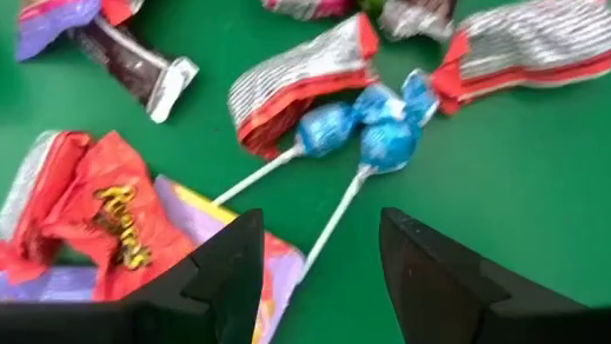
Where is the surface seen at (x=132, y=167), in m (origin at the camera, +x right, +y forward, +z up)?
(-0.079, 0.170, 0.002)

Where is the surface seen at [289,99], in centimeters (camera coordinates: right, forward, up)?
(-0.6, 14.2, 2.7)

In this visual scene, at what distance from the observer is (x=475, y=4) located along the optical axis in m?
0.16

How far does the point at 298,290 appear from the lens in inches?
6.33

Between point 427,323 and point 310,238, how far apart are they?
0.279 ft

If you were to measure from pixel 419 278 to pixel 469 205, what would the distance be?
0.08 meters

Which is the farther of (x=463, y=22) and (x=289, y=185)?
(x=289, y=185)

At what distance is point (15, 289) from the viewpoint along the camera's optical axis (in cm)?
15.5

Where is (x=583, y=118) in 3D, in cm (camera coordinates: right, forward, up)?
(10.8, 15.3, 2.1)

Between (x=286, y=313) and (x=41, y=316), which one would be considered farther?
(x=286, y=313)

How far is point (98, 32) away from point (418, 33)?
0.466 ft

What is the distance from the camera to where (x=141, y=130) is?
178 millimetres

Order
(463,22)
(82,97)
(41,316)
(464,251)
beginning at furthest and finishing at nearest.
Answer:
(82,97)
(463,22)
(464,251)
(41,316)

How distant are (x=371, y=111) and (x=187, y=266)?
0.10 m

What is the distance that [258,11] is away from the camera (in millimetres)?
177

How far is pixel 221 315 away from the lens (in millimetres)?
60

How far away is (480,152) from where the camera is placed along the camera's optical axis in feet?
0.52

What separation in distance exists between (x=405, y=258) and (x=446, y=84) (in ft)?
0.27

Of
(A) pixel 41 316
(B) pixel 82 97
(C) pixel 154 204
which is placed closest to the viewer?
(A) pixel 41 316

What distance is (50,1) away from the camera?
17.2cm

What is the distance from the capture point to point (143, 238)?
152 millimetres

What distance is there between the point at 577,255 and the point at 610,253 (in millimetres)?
11

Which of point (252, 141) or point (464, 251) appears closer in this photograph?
point (464, 251)
